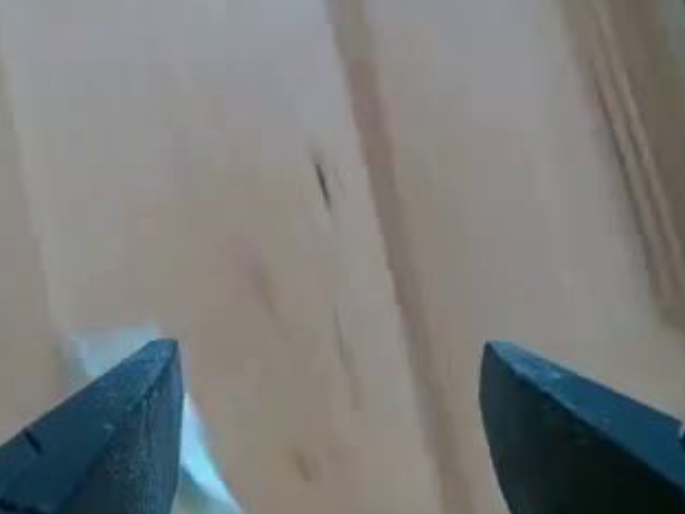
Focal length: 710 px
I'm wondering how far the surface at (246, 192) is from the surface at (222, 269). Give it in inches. 0.8 inches
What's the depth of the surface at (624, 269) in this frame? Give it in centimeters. 19.6 centimeters
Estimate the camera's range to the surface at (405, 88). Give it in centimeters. 19.2 centimeters
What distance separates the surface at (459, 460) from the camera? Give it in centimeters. 19.0 centimeters
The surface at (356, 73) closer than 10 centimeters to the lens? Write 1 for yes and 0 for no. 0
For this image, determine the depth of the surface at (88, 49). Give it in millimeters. 183 millimeters
